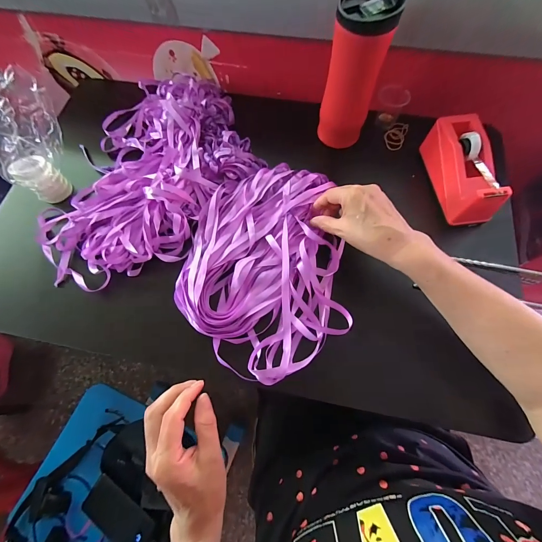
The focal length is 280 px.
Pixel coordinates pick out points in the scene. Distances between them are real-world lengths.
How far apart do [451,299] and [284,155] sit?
16.44 inches

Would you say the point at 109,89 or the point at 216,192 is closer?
the point at 216,192

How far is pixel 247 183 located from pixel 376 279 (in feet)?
0.91

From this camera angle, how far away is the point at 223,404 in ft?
3.29

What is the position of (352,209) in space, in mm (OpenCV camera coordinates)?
(94, -71, 322)

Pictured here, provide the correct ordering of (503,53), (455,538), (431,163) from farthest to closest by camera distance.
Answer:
(503,53), (431,163), (455,538)

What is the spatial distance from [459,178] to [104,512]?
0.91 m

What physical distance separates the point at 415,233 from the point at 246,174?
26.4 cm

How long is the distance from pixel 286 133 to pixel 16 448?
143.2 cm

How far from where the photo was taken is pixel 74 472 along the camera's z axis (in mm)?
608

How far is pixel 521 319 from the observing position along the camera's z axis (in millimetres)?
271

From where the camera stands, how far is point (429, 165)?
0.44m

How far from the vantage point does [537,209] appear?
0.57m

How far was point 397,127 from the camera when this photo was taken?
50.0 cm

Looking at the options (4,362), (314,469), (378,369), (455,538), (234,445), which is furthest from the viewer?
(4,362)

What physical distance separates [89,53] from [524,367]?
2.749 ft

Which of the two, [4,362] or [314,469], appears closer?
[314,469]

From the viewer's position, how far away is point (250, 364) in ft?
1.11

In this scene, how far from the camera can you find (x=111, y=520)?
0.59 meters

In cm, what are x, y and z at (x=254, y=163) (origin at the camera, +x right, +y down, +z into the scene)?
(-2.7, -17.3, 44.9)

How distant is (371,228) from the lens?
31.1 cm

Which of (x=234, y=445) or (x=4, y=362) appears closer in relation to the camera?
(x=234, y=445)

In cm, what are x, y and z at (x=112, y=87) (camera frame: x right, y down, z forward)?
(-33.4, -38.9, 59.0)
